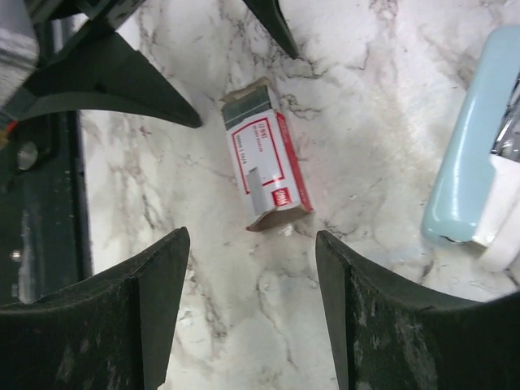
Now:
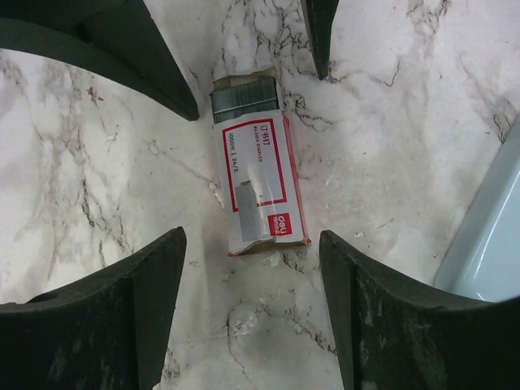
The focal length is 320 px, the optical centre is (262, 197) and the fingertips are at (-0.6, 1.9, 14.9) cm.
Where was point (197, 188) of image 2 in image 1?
[223, 185]
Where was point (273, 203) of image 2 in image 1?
[274, 181]
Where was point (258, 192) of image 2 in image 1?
[262, 175]
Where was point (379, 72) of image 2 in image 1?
[352, 60]
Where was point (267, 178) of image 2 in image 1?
[268, 163]
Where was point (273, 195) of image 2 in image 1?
[273, 175]
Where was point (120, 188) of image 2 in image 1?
[169, 196]
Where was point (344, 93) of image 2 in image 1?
[326, 84]
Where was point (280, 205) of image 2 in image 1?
[280, 181]
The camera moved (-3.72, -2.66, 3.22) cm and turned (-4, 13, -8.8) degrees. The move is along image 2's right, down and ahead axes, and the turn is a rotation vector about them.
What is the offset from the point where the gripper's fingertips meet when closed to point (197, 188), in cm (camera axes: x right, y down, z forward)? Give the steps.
Match in image 1: (223, 185)
Lens distortion: small
Corrected for the turn = (223, 185) rotated by (4, -13, 8.8) degrees = (150, 149)
Parallax in x = 150 - 197 = -47 px
Pixels from centre = 150 - 262 = -112 px
Depth = (focal length · move right - pixels from centre · move ahead) / parallax = (320 · (-3.72) - (-112) · 3.22) / (-47) = (-1190.4 - (-360.64)) / (-47) = -829.76 / (-47) = 17.7 cm
Right of the camera = (x - centre x) · depth / focal length = (197 - 262) · 17.7 / 320 = -3.6 cm
Down from the camera = (y - centre y) · depth / focal length = (188 - 197) · 17.7 / 320 = -0.5 cm
From the fingertips = (right, down, depth) - fingertips = (-3.6, -0.5, 17.7) - (-0.6, 1.9, 14.9) = (-3.0, -2.4, 2.8) cm
Is that point where the fingertips would close? no
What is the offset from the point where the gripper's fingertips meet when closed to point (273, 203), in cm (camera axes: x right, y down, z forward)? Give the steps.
Match in image 1: (274, 181)
Lens distortion: small
Corrected for the turn = (274, 181) rotated by (4, -13, 8.8) degrees = (205, 154)
Parallax in x = 205 - 273 = -68 px
Pixels from centre = 205 - 262 = -57 px
Depth = (focal length · move right - pixels from centre · move ahead) / parallax = (320 · (-3.72) - (-57) · 3.22) / (-68) = (-1190.4 - (-183.54)) / (-68) = -1006.86 / (-68) = 14.8 cm
Right of the camera = (x - centre x) · depth / focal length = (273 - 262) · 14.8 / 320 = 0.5 cm
Down from the camera = (y - centre y) · depth / focal length = (203 - 197) · 14.8 / 320 = 0.3 cm
From the fingertips = (right, down, depth) - fingertips = (0.5, 0.3, 14.8) - (-0.6, 1.9, 14.9) = (1.1, -1.6, -0.1) cm
Is that point where the fingertips would close? maybe
